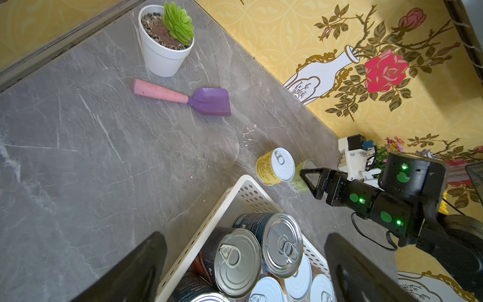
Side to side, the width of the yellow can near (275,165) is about 9.3 cm.
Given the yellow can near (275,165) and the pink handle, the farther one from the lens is the yellow can.
